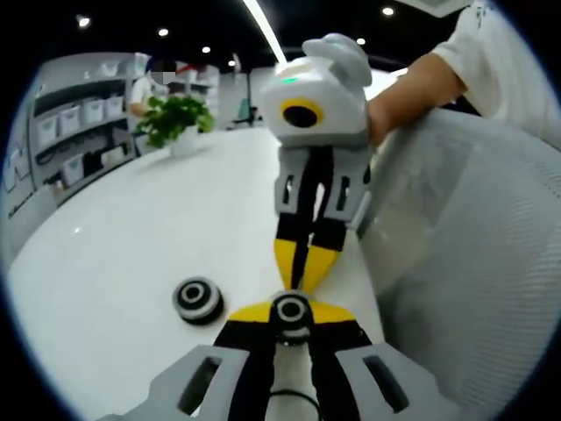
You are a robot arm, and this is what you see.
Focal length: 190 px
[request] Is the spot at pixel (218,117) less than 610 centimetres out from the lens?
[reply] Yes
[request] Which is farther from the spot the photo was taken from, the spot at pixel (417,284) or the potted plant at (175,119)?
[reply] The potted plant at (175,119)
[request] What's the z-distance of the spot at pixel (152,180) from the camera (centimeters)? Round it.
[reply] About 45 centimetres
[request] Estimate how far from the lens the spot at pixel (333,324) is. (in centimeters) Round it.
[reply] About 8 centimetres
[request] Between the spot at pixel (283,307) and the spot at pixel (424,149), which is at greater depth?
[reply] The spot at pixel (424,149)
